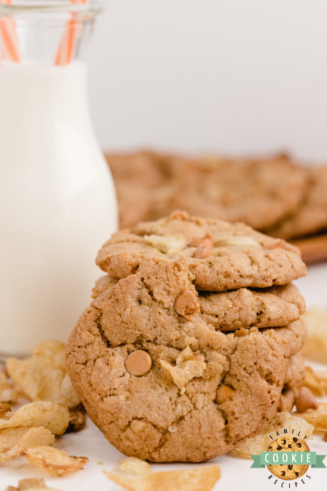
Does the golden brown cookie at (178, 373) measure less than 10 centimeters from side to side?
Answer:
yep
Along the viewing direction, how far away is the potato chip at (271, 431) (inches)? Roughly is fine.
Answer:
14
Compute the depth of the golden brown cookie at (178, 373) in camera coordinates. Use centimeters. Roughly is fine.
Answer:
33
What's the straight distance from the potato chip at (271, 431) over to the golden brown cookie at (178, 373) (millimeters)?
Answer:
42
